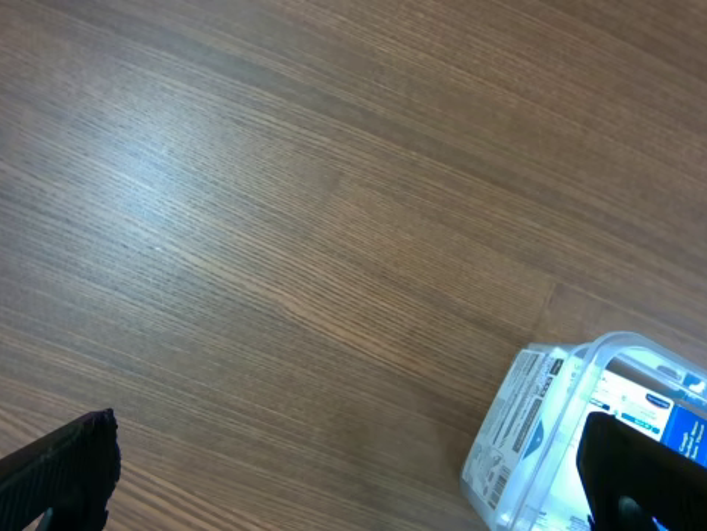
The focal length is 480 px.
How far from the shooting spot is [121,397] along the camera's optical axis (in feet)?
0.948

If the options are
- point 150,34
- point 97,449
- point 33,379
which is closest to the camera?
point 97,449

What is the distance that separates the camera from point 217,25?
1.033 feet

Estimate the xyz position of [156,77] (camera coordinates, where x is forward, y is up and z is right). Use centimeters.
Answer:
(30.8, 12.2, -12.7)

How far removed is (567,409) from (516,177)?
0.169m

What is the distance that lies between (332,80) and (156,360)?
21.3 cm

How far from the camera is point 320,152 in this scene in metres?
0.315

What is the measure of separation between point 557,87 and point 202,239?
0.266m

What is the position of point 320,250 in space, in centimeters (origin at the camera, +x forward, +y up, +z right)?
(31.0, 1.0, -2.2)

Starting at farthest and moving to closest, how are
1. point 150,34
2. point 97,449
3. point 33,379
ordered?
point 150,34, point 33,379, point 97,449

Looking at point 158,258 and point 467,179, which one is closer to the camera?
point 158,258

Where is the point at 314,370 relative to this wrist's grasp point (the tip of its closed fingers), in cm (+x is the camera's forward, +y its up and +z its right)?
(20.7, -3.3, -2.4)

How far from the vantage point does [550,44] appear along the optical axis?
1.115ft

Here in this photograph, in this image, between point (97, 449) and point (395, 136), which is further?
point (395, 136)

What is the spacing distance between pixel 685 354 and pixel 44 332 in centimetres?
42.2

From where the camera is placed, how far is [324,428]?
301mm

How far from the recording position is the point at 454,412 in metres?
0.310

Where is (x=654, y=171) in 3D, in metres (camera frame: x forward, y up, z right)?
(0.340, 0.067, 0.216)

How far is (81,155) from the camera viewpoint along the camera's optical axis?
29.8 centimetres

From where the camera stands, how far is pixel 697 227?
340 mm

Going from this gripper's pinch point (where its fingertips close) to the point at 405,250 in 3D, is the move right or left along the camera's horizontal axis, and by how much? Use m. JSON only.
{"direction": "right", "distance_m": 0.035}

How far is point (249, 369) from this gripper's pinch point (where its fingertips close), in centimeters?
21.5

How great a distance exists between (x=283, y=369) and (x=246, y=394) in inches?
1.07

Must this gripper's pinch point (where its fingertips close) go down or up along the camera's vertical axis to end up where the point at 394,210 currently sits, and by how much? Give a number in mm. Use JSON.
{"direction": "up", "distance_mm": 70}

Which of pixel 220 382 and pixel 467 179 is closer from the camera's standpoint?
pixel 220 382

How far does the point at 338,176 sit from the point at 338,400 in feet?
0.473

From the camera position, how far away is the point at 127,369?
0.291m
